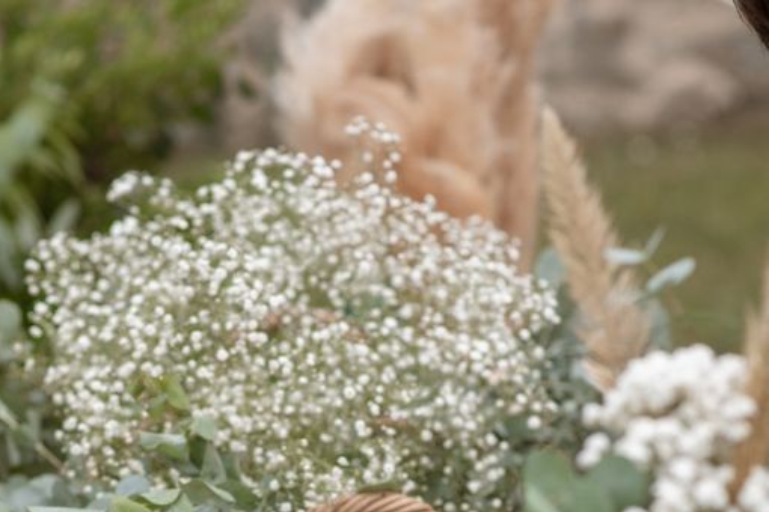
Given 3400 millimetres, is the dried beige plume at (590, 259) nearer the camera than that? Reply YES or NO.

YES

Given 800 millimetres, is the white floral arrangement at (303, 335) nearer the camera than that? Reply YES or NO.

NO

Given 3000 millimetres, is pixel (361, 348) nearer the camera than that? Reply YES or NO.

YES

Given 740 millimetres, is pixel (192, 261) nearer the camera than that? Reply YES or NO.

NO

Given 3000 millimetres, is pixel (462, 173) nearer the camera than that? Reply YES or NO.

YES

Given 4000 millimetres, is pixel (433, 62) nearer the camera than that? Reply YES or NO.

YES

